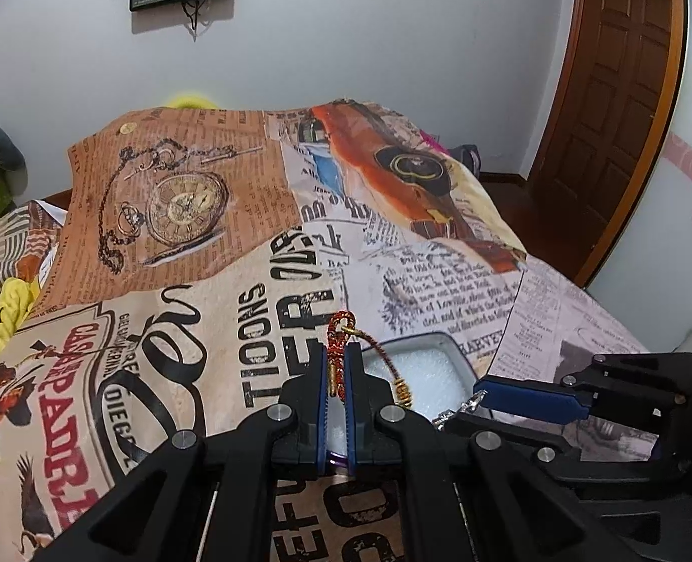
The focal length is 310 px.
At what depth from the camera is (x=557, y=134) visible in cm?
146.4

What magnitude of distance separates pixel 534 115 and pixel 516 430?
7.292 ft

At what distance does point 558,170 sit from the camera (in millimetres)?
1548

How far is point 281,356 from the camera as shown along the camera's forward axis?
7.27 inches

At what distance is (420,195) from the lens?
54.0cm

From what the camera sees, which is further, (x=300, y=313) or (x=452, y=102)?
(x=452, y=102)

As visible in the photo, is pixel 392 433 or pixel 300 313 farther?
pixel 300 313

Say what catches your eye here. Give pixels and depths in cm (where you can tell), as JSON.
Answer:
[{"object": "wooden door", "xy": [613, 103]}, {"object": "tin", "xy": [442, 341], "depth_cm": 17.7}]

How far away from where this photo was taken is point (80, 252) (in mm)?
331

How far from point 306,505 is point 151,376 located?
135mm

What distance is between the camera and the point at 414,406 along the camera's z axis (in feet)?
0.502

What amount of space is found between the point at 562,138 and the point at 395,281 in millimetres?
1994

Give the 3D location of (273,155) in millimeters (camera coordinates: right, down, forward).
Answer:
(-114, -199, 454)

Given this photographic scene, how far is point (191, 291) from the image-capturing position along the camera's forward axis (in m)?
0.249

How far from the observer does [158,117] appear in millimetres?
452

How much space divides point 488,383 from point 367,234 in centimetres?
25.1

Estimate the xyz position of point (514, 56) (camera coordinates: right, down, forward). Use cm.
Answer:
(98.0, -127.8, 121.9)

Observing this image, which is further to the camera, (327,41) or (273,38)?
(327,41)
